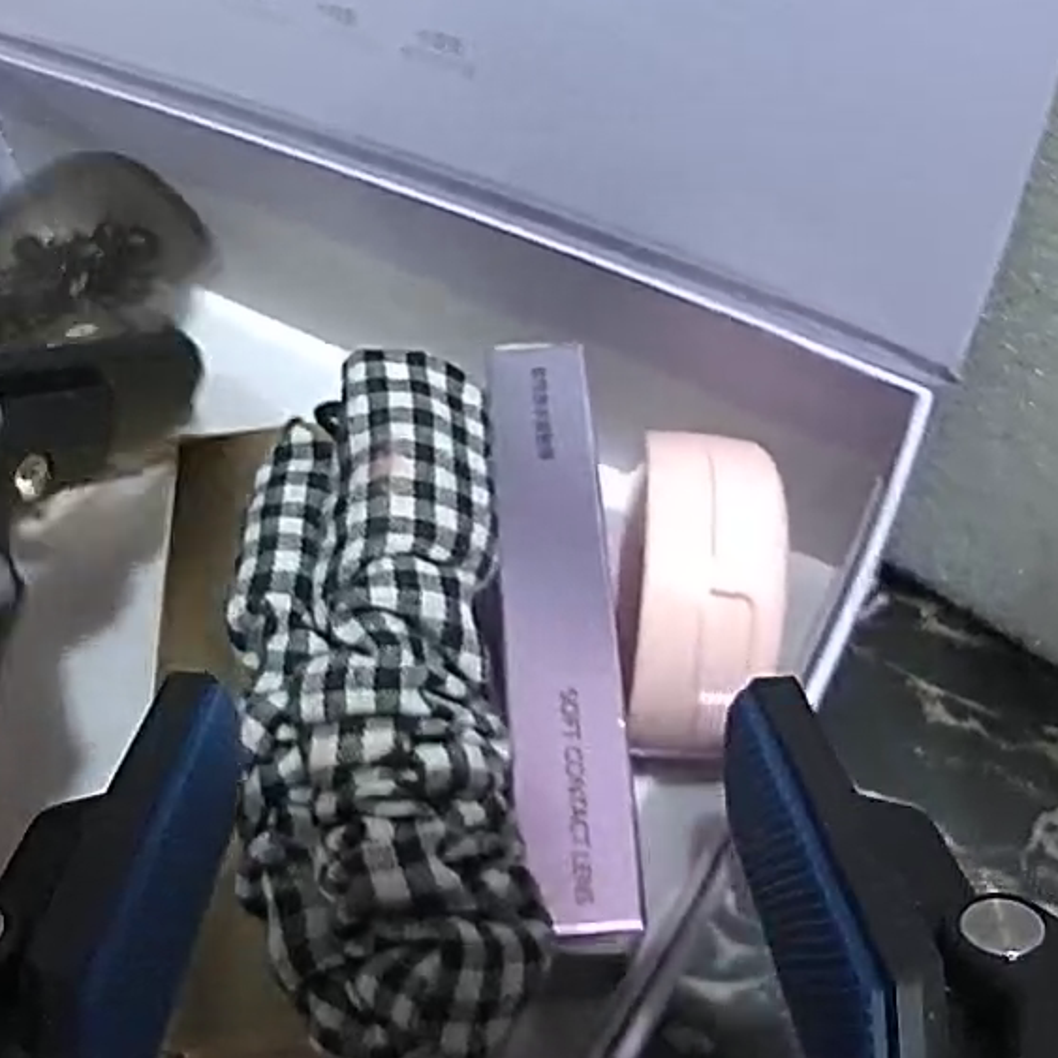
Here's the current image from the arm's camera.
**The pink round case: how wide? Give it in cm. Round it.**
About 2 centimetres across.

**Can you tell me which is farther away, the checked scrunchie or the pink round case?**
The pink round case is the farther one.

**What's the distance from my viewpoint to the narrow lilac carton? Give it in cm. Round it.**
Depth: 14 centimetres.

